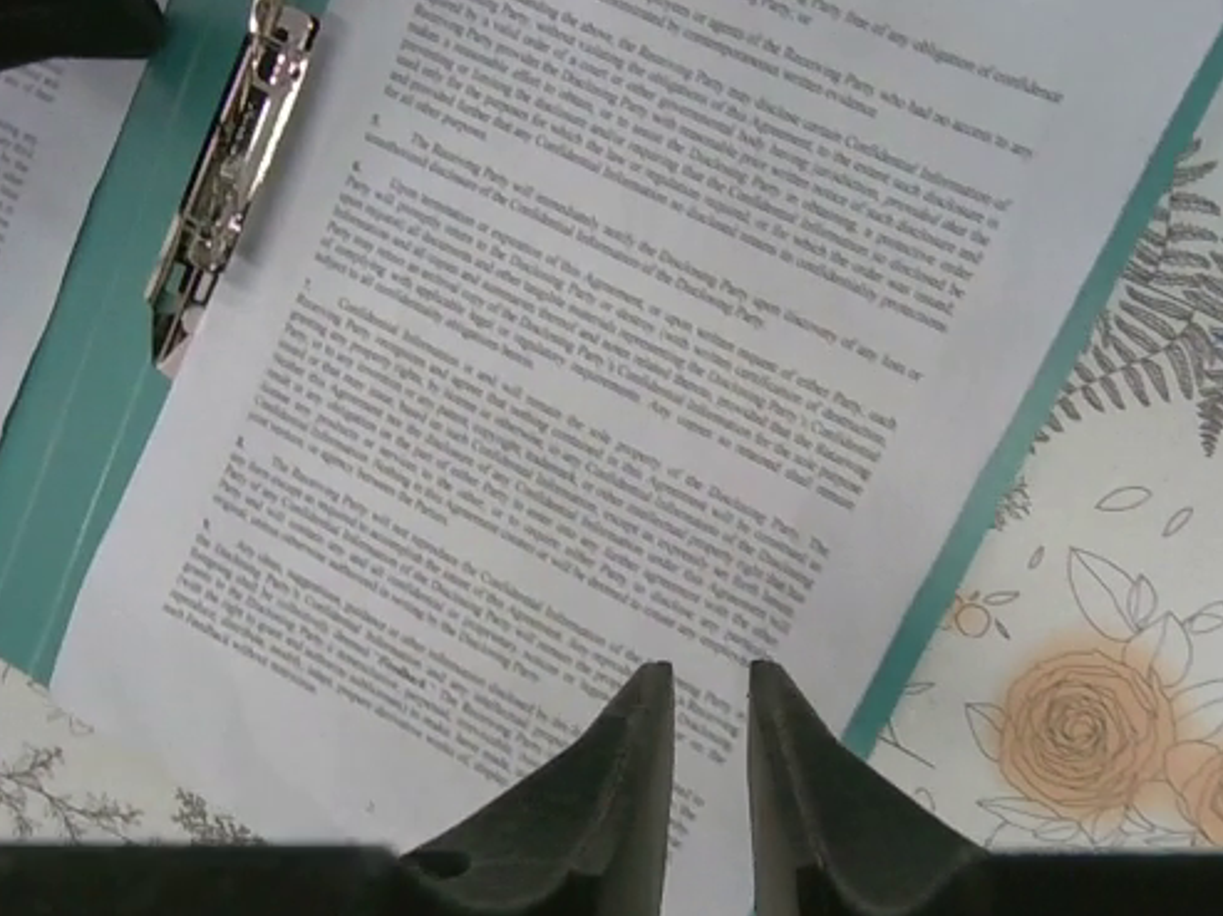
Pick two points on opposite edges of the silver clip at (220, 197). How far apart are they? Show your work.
True size: about 10.7 cm
Edge pixels: (159, 365), (290, 6)
Size in pixels = sqrt((290 - 159)^2 + (365 - 6)^2) = 382 px
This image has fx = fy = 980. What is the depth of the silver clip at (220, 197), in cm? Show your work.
Distance from the camera = focal length * true size / size in pixels = 980 * 10.7 / 382 = 27.5 cm
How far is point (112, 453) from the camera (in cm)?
28.5
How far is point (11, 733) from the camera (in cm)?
30.0
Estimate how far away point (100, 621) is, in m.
0.290
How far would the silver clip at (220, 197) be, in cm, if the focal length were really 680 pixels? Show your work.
Distance from the camera = focal length * true size / size in pixels = 680 * 10.7 / 382 = 19.0 cm
